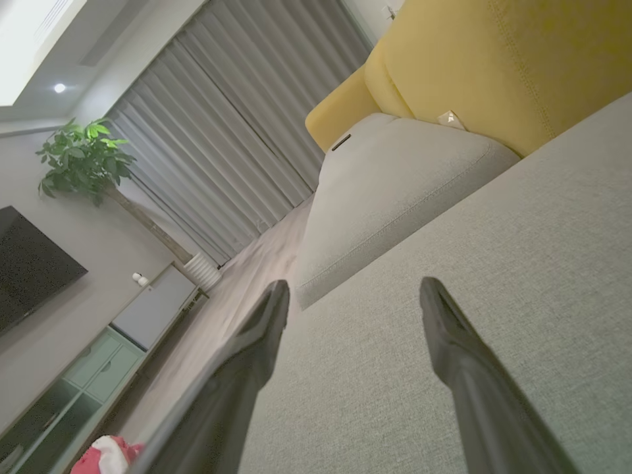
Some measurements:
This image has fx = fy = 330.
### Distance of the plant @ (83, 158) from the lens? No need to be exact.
about 3.1 meters

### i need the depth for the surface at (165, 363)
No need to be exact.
about 2.4 meters

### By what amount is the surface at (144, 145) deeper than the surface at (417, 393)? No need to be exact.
about 3.7 meters

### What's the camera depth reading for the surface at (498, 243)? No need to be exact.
about 0.3 meters

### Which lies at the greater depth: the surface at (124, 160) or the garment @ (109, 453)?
the surface at (124, 160)

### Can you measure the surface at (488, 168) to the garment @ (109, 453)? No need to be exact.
about 0.7 meters

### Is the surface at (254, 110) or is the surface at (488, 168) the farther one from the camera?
the surface at (254, 110)

